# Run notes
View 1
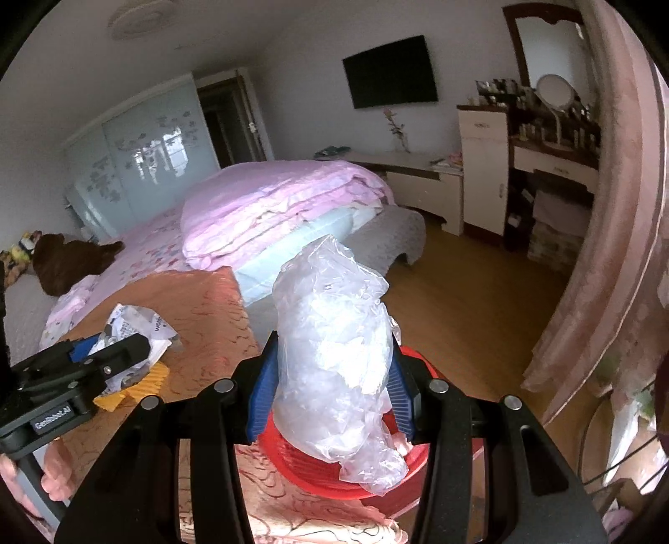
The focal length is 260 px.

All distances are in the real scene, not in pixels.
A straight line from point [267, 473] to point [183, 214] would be 122.6 cm long.
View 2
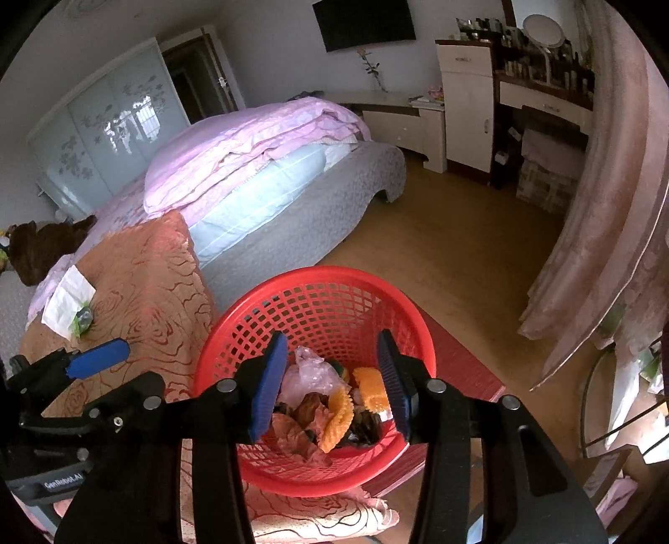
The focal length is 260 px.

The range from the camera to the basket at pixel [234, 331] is 24.6 cm.
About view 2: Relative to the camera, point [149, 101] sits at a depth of 218.3 cm.
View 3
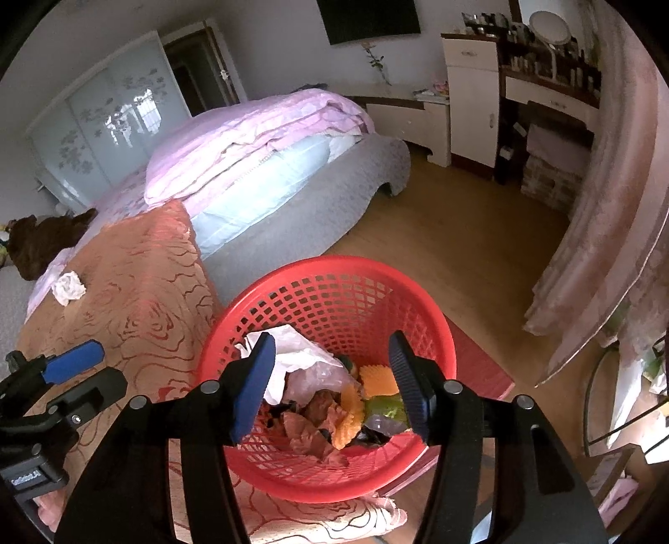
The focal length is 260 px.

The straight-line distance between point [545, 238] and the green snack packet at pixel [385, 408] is 109.3 cm.
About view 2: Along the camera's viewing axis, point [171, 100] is 239.1 cm out.
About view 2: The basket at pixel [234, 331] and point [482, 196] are 130.3 cm apart.
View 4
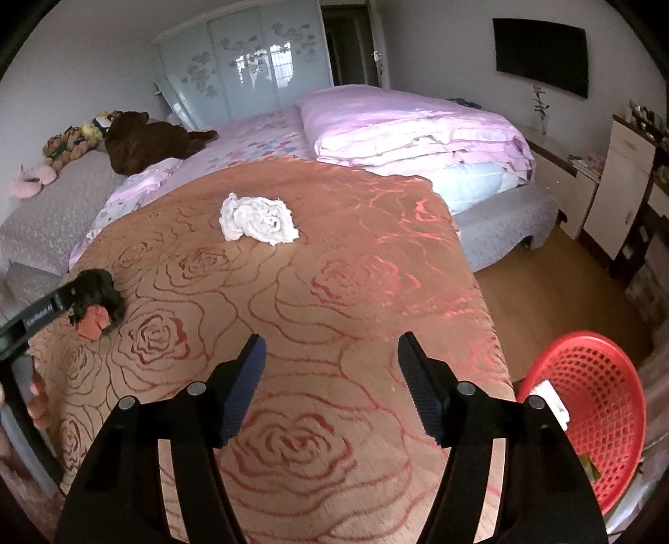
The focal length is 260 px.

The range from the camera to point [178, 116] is 256.6 cm.
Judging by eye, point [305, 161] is 43.2 cm from the camera.
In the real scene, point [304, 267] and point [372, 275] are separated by 5.8 cm, point to point.
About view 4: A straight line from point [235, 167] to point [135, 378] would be 44.6 cm long.
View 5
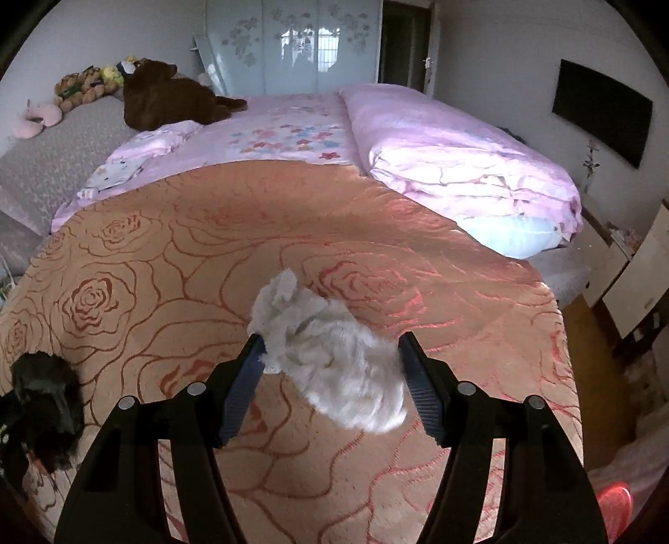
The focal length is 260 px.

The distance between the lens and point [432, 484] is 8.7 cm.
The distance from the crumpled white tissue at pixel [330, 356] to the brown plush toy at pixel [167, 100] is 151.7 cm.
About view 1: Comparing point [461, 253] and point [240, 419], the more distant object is point [461, 253].
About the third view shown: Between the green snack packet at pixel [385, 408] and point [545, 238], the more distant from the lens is point [545, 238].
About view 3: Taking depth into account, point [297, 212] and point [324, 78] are 203.9 cm apart.
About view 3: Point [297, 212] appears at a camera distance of 86.1 cm.
